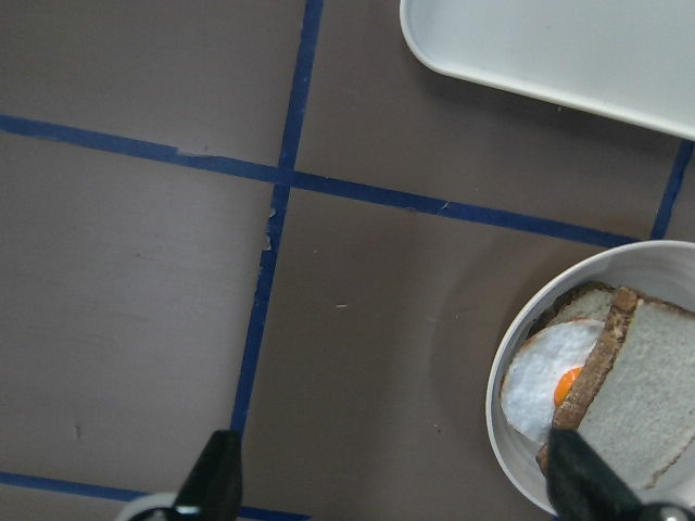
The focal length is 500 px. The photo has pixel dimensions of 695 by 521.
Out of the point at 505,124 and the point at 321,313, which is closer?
the point at 505,124

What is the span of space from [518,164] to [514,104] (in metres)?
0.033

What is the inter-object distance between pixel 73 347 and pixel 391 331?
0.627 ft

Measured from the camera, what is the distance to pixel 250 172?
28.1cm

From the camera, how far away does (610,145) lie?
0.288 m

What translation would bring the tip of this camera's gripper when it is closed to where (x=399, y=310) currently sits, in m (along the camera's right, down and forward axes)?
(0.017, -0.027, 0.145)

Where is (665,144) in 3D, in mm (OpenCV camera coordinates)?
(181, -66, 290)

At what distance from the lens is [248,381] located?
31.1 cm

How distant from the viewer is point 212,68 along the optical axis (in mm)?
266

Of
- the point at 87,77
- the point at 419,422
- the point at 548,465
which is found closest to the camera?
the point at 548,465

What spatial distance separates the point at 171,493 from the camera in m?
0.316

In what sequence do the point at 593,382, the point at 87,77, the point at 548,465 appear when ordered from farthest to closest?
the point at 593,382 > the point at 87,77 > the point at 548,465

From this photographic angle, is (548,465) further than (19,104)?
No

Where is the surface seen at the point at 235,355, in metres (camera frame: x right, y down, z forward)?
(-0.072, 0.059, 0.307)

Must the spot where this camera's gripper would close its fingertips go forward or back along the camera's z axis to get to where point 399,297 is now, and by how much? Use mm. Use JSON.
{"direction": "forward", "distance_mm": 143}

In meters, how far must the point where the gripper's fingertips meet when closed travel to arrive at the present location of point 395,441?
0.178

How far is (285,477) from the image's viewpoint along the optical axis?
1.078 ft

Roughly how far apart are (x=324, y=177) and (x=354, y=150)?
2.3cm

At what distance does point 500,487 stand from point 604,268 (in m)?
0.164

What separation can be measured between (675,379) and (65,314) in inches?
14.29

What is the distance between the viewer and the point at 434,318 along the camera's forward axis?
0.308 metres

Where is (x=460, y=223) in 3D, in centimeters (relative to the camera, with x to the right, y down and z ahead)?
(6.4, -2.1, 29.4)

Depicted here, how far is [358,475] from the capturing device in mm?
332

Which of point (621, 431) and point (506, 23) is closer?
point (506, 23)

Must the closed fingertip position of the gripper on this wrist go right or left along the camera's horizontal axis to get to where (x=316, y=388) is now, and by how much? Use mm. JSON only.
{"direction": "left", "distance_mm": 34}

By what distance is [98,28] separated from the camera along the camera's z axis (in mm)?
259

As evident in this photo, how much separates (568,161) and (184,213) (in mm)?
222
